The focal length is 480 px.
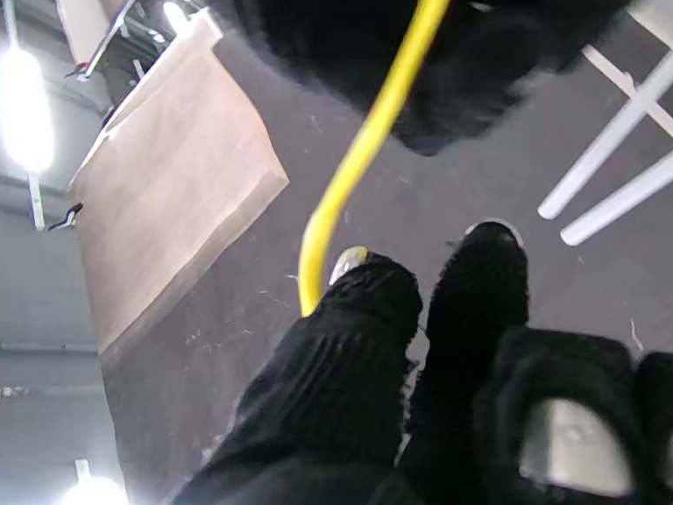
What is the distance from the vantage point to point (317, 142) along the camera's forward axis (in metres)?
0.757

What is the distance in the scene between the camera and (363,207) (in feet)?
2.239

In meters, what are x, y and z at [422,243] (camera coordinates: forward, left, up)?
(0.613, -0.114, 0.012)

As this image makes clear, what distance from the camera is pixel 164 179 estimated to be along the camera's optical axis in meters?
1.008

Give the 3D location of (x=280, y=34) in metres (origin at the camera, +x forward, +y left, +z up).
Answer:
(0.147, 0.016, 0.064)

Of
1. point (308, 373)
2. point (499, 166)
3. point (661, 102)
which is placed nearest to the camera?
point (308, 373)

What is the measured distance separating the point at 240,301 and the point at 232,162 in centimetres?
24.8

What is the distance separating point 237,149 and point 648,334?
0.697m

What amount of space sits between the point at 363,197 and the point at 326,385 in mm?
610

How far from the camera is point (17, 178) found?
2.672m

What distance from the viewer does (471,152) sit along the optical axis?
59.7 cm

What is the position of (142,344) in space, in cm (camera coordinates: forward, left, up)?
(94.5, 35.8, -17.5)

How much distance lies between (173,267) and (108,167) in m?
0.389

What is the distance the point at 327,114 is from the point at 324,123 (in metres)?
0.014

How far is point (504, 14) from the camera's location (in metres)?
0.128

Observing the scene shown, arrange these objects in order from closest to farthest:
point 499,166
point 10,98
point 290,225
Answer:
point 499,166 → point 290,225 → point 10,98

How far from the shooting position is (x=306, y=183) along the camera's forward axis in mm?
757

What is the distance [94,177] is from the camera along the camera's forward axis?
3.944ft

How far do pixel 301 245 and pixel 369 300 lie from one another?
633 millimetres

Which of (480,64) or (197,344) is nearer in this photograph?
(480,64)

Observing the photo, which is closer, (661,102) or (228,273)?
(661,102)

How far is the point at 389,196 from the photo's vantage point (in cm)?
65.8

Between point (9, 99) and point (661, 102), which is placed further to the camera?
point (9, 99)
